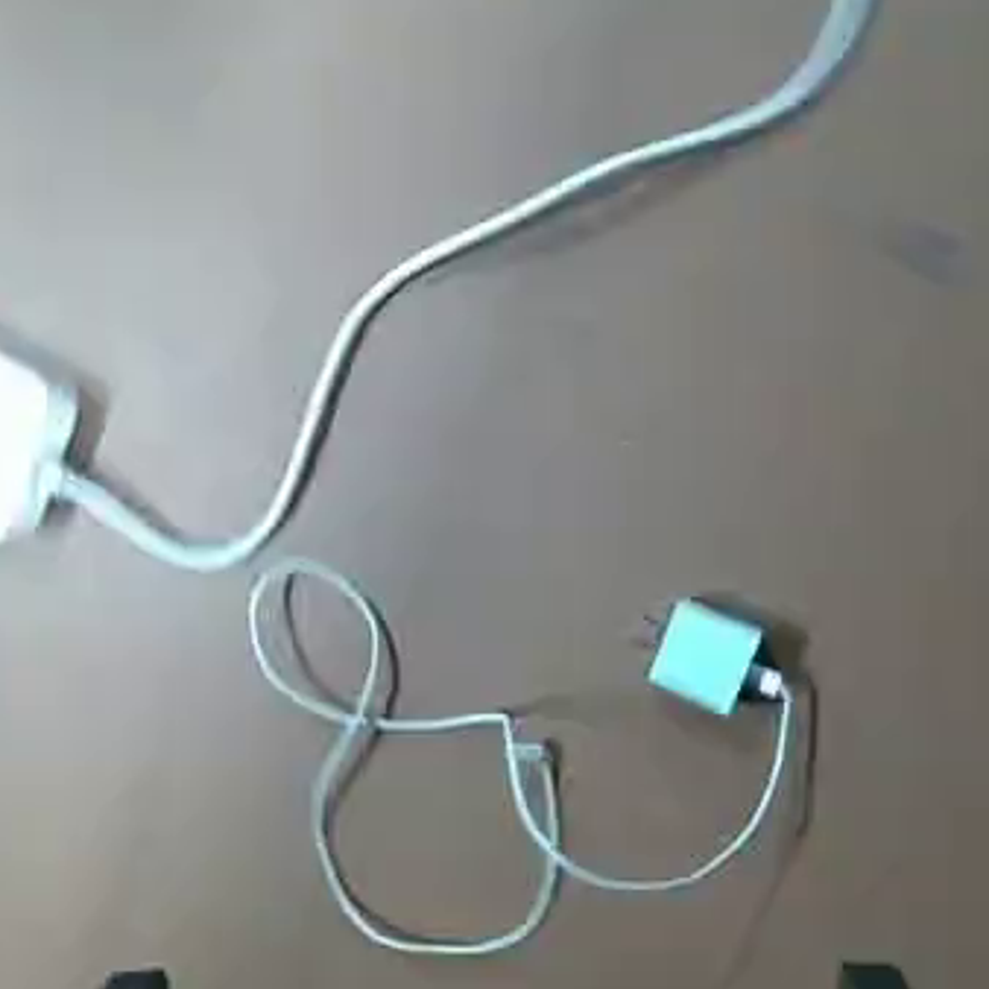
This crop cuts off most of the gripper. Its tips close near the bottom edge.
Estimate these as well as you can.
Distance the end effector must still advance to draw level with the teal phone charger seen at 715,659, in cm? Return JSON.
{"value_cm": 36.8}
